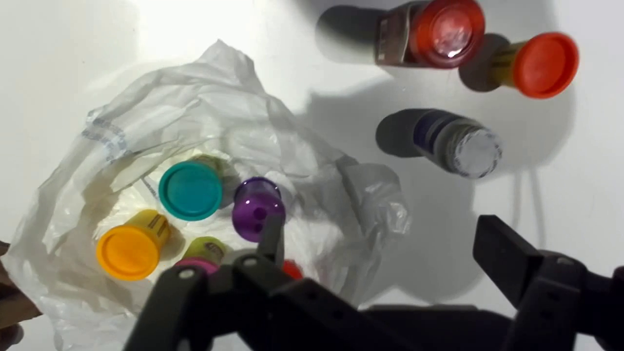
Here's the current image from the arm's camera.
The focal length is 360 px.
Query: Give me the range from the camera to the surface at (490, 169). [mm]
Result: 276
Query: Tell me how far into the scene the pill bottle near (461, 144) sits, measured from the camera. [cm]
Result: 27
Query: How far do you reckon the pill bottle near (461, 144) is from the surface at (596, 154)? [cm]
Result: 22
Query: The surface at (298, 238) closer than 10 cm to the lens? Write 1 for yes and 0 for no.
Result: 0
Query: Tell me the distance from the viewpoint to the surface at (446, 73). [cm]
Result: 33
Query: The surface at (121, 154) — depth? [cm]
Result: 28
